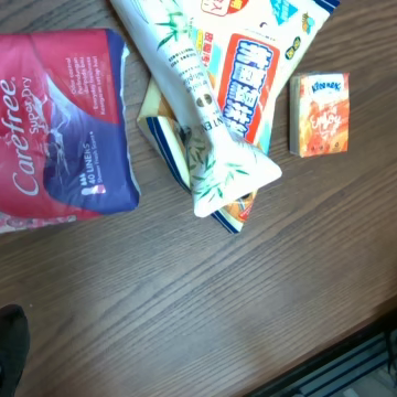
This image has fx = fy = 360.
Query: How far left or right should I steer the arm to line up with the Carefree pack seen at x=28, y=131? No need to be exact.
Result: left by 5 inches
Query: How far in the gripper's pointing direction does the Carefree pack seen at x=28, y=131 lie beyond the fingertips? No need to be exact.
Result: 6 inches
